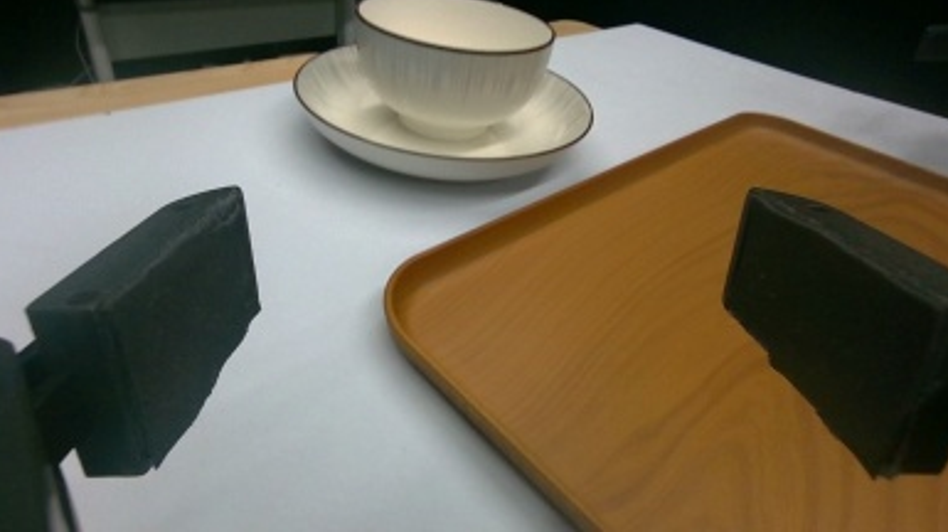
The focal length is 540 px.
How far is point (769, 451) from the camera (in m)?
0.175
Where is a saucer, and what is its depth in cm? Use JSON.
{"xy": [422, 156], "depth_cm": 25.8}
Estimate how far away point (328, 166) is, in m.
0.298
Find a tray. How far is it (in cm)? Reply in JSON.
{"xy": [562, 323], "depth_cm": 21.3}
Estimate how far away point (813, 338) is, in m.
0.077
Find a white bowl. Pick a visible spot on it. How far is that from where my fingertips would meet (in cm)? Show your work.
Where the fingertips would meet: at (479, 213), depth: about 10.8 cm
White bowl: at (454, 50), depth: about 26.0 cm
Forward = object depth - fingertip depth = 26.0 - 10.8 = 15.2 cm
Right of the fingertips: about -0.5 cm
Down from the fingertips: about -8.6 cm
Total distance = sqrt(forward^2 + right^2 + down^2) = sqrt(15.2^2 + (-0.5)^2 + (-8.6)^2) = 17.5 cm
